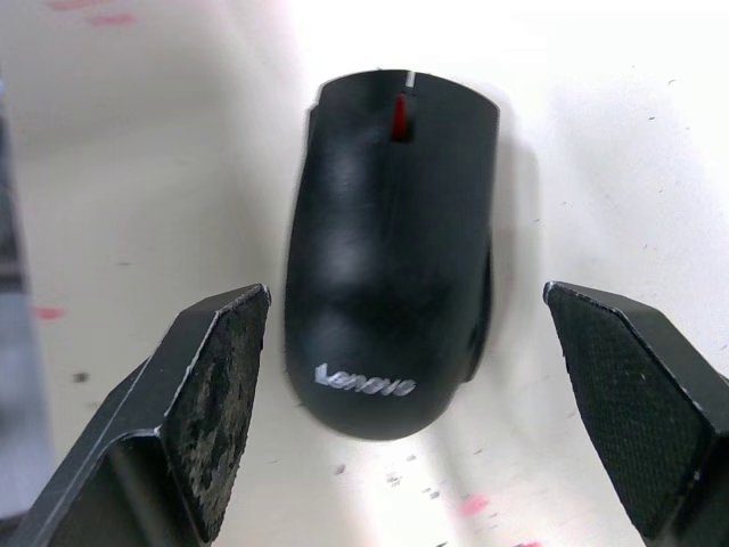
Operator: Could you tell me how far apart the mouse cover at (390, 245) and the spot at pixel (333, 475) really are? Measure in mm. Roughly is fine. Return JSON.
Robot: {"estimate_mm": 75}
Operator: Is the spot at pixel (515, 194) located more distant from the camera compared to the mouse cover at (390, 245)? Return JSON.
Robot: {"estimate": true}
Operator: The spot at pixel (444, 228) and the spot at pixel (89, 30): which is further from the camera? Return JSON.
Robot: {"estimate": "spot at pixel (89, 30)"}
